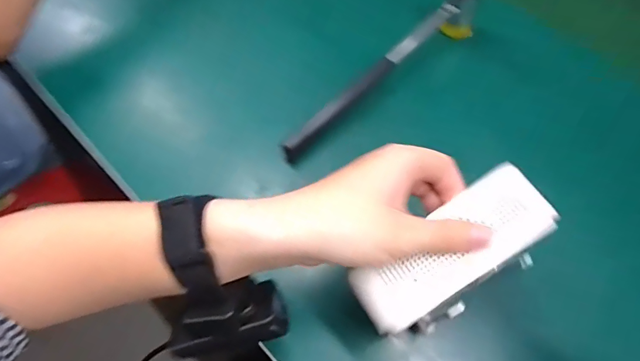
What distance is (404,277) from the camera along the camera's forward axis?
0.232 meters

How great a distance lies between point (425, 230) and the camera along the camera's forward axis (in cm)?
21.9

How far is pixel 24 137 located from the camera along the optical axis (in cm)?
61.1

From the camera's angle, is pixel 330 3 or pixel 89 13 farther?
pixel 330 3

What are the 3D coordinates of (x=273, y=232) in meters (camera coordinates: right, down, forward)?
(-0.024, 0.028, 0.216)

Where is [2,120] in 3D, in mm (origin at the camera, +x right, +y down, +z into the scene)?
(-484, -91, 607)

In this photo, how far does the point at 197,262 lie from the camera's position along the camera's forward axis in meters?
0.218

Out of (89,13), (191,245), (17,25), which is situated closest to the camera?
(191,245)

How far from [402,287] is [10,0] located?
0.446 m

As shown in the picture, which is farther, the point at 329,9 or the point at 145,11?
the point at 329,9

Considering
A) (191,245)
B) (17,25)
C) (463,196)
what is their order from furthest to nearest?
1. (17,25)
2. (463,196)
3. (191,245)

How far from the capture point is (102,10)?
516 mm

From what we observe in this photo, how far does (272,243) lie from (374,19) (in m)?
0.603

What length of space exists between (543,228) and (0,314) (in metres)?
0.315

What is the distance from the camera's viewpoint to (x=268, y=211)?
0.729ft

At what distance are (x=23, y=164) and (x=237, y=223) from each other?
0.573 m

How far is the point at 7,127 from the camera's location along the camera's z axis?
606 millimetres

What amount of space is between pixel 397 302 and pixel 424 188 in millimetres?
74

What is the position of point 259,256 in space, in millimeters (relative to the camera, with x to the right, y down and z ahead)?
(-33, 42, 221)

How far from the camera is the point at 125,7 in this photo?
0.533 meters

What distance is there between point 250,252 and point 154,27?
46.6 centimetres

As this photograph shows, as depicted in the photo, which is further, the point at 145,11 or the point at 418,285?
the point at 145,11

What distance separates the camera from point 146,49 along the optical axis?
559mm
